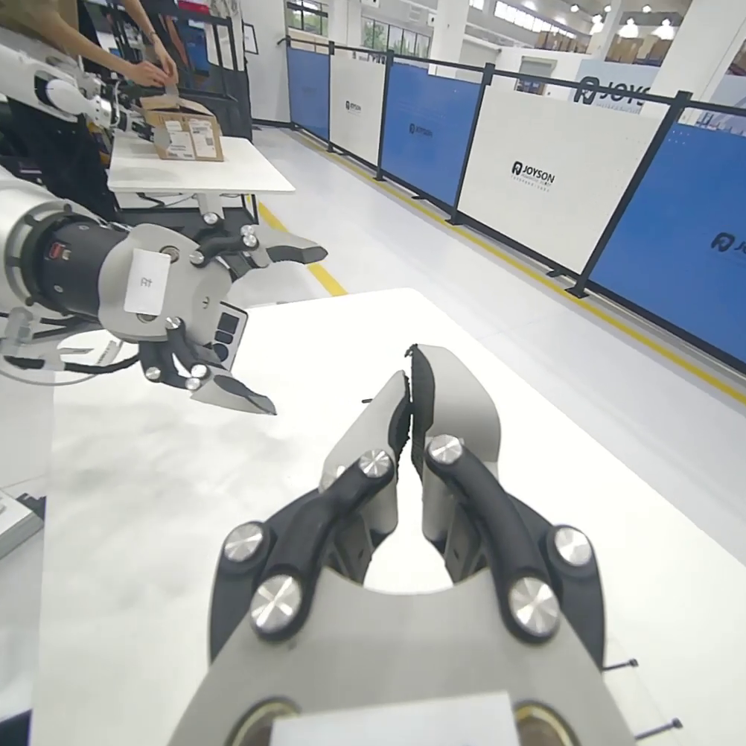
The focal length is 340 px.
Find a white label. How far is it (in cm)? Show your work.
Location: (151, 266)
Edge pixels: (141, 313), (153, 251)
Apparent size = sqrt((153 - 141)^2 + (313 - 251)^2) = 63 px
True size ≈ 3.8 cm
Distance = focal length * true size / apparent size = 340 * 3.8 / 63 = 20.5 cm
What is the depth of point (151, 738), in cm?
20.7
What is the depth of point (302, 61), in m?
3.80
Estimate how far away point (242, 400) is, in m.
0.21
